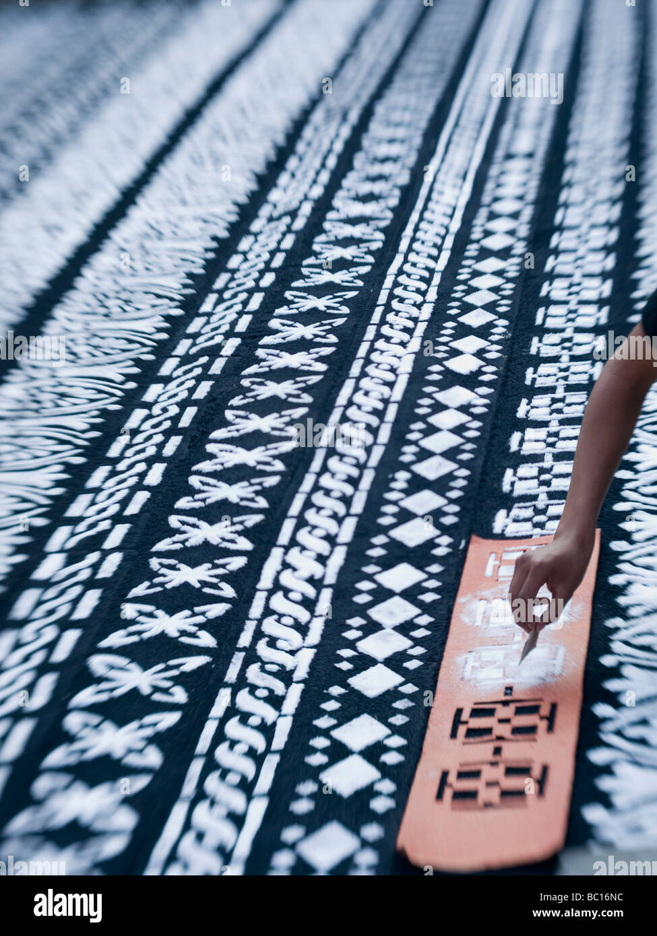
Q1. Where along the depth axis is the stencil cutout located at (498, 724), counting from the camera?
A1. The depth is 180 cm.

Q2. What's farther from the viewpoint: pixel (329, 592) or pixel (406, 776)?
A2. Pixel (329, 592), I'd say.

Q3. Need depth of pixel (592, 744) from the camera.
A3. The camera is 175 cm from pixel (592, 744).

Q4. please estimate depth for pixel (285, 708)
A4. 186 cm from the camera.

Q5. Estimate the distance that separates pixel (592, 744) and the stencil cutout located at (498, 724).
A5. Around 12 cm, point to point.

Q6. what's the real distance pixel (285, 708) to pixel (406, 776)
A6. About 19 cm, straight-line.

